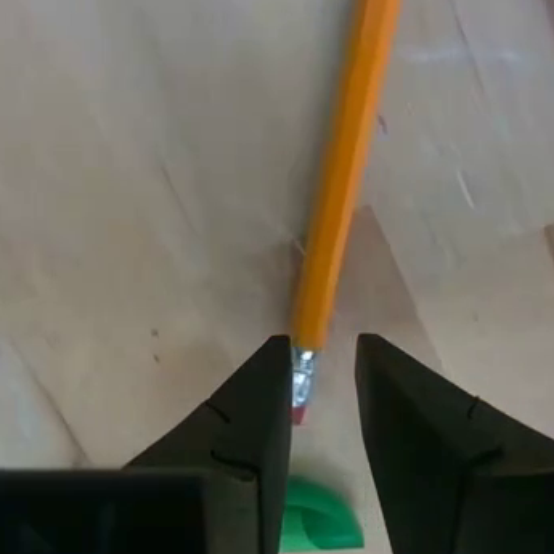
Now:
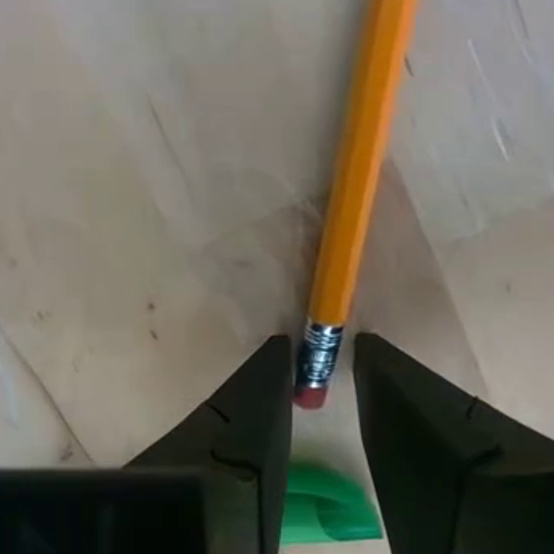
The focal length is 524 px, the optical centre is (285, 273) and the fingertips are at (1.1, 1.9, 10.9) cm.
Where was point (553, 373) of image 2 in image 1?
[520, 396]
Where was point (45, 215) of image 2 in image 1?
[62, 251]
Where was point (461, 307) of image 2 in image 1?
[434, 335]
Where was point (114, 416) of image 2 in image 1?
[120, 431]
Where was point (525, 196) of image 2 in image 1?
[489, 237]
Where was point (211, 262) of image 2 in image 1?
[208, 293]
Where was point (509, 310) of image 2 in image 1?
[479, 338]
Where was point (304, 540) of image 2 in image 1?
[291, 549]
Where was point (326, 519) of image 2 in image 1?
[311, 529]
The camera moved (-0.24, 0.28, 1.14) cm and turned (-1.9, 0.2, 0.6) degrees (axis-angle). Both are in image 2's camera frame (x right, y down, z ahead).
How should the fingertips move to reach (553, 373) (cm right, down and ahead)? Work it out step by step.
Same point in image 1: (520, 396)
Lens distortion: small
With the camera's turn undone = (520, 396) rotated by (1.9, -0.2, -0.6) degrees = (517, 375)
Disparity in x = 517 − 553 = -36 px
Pixels from centre = 517 − 285 = 232 px
Depth = (focal length × move right − pixels from centre × move ahead) ÷ disparity = (524 × (-0.24) − 232 × 1.14) ÷ (-36) = (-125.76 − 264.48) ÷ (-36) = -390.24 ÷ (-36) = 10.8 cm
Right of the camera = (x − centre x) × depth ÷ focal length = (553 − 285) × 10.8 ÷ 524 = 5.5 cm
Down from the camera = (y − centre y) × depth ÷ focal length = (373 − 273) × 10.8 ÷ 524 = 2.1 cm
Offset = (right, down, depth) − fingertips = (5.5, 2.1, 10.8) − (1.1, 1.9, 10.9) = (4.4, 0.2, -0.1) cm
Between the fingers? maybe
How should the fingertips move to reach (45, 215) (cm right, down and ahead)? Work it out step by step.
Same point in image 1: (62, 251)
Lens distortion: small
With the camera's turn undone = (62, 251) rotated by (1.9, -0.2, -0.6) degrees = (59, 236)
Disparity in y = 236 − 215 = 21 px
Pixels from centre = 236 − 273 = -37 px
Depth = (focal length × move down − pixels from centre × move ahead) ÷ disparity = (524 × 0.28 − (-37) × 1.14) ÷ 21 = (146.72 − (-42.18)) ÷ 21 = 188.9 ÷ 21 = 9.0 cm
Right of the camera = (x − centre x) × depth ÷ focal length = (45 − 285) × 9.0 ÷ 524 = -4.1 cm
Down from the camera = (y − centre y) × depth ÷ focal length = (215 − 273) × 9.0 ÷ 524 = -1.0 cm
Offset = (right, down, depth) − fingertips = (-4.1, -1.0, 9.0) − (1.1, 1.9, 10.9) = (-5.2, -2.9, -1.9) cm
Between the fingers? no
